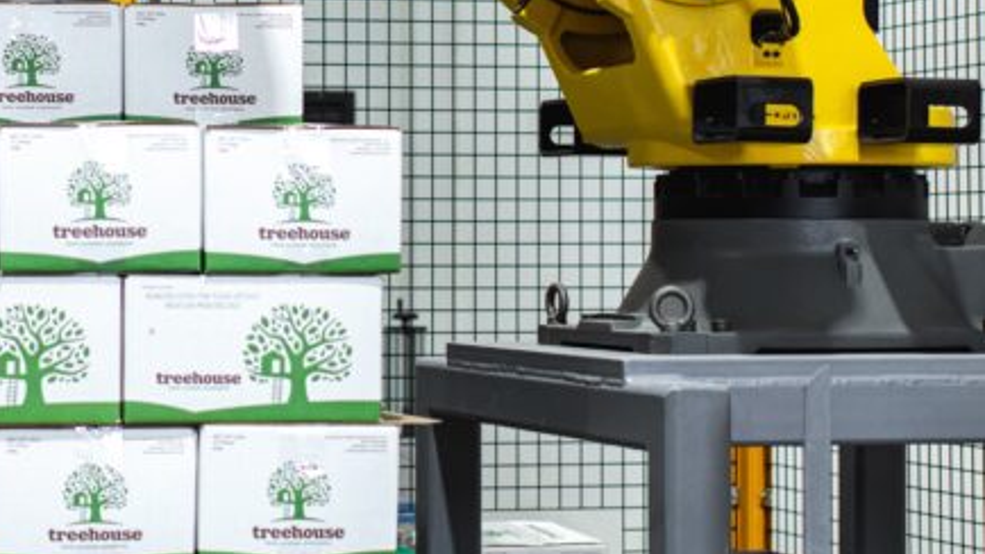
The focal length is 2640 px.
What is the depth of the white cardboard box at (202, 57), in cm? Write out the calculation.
Edges: (123, 65), (303, 65)
Physical size ≈ 36.4 cm
Size in pixels = 303 - 123 = 180 px
Distance = focal length · physical size / size in pixels = 2640 · 36.4 / 180 = 533.9 cm
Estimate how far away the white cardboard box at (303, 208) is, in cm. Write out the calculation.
Edges: (202, 200), (403, 200)
Physical size ≈ 39.1 cm
Size in pixels = 403 - 202 = 201 px
Distance = focal length · physical size / size in pixels = 2640 · 39.1 / 201 = 513.6 cm
